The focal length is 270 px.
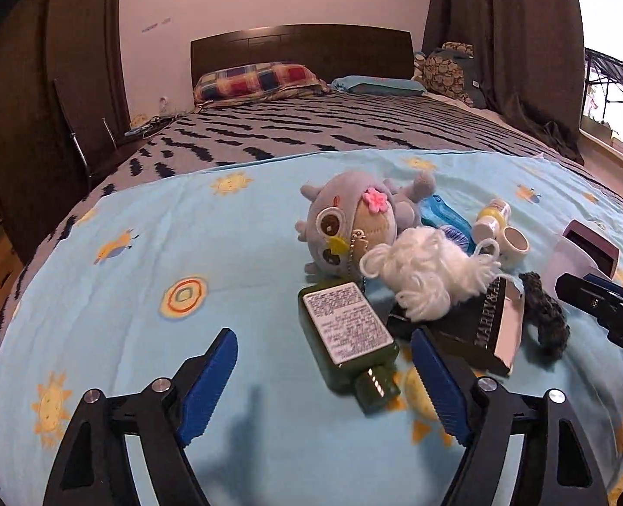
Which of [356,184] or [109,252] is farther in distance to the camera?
[109,252]

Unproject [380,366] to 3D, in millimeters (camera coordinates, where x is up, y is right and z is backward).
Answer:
(-57, 34, -123)

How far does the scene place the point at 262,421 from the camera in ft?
0.394

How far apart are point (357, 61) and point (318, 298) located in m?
1.829

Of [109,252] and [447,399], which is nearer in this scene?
[447,399]

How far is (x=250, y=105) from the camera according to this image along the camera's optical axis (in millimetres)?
1158

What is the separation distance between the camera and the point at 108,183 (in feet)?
1.562

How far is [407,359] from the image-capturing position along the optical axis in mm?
144

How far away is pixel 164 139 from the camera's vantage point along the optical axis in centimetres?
75.3

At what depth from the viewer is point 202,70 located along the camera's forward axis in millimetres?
1303

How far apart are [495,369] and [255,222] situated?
9.82 inches

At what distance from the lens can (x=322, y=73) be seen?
144.2cm

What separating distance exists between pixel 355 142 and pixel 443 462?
513 millimetres

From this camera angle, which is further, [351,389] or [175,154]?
[175,154]

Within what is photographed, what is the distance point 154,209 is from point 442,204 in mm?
363

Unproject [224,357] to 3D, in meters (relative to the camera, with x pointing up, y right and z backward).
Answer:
(-0.041, -0.035, -0.098)

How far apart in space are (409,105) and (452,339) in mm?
1207

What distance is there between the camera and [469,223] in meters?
0.245

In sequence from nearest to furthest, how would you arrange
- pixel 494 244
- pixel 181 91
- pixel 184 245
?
1. pixel 494 244
2. pixel 184 245
3. pixel 181 91

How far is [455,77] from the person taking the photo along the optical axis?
1183mm

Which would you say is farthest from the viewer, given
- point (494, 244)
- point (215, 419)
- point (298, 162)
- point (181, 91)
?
point (181, 91)

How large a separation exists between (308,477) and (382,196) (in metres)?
0.173

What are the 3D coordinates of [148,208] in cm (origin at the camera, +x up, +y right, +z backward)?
(6.5, -23.5, -32.9)
